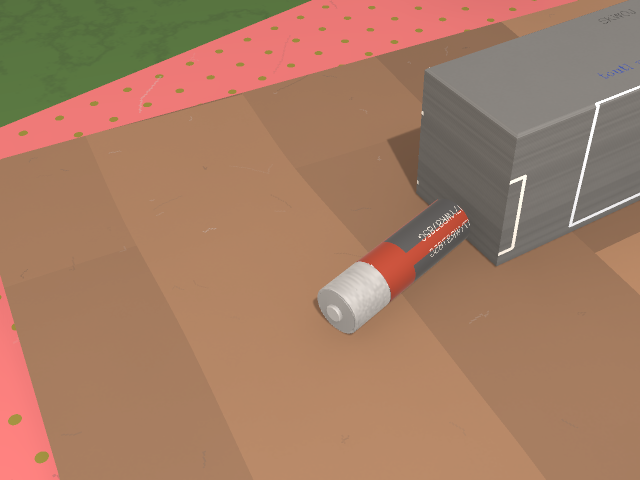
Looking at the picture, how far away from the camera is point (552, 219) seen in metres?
0.240

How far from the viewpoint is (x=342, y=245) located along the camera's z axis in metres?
0.248

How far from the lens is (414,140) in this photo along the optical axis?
288 mm

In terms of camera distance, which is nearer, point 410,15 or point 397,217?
point 397,217

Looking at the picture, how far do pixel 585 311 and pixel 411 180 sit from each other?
7.3cm

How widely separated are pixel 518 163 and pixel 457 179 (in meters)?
0.028

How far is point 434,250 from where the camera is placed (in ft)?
0.757

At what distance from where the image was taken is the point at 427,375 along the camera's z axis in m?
0.211

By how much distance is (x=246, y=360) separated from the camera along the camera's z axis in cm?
21.6

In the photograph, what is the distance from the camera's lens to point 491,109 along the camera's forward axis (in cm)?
21.8

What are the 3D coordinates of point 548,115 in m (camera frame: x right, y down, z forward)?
(0.059, -0.032, 0.215)

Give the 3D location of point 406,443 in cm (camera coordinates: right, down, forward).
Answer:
(2.0, 4.8, 19.6)

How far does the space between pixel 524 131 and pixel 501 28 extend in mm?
150

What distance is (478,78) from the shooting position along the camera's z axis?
9.04 inches

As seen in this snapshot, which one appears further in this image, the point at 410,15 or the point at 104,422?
the point at 410,15

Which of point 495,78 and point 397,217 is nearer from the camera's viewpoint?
point 495,78

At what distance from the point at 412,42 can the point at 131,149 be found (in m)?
0.129
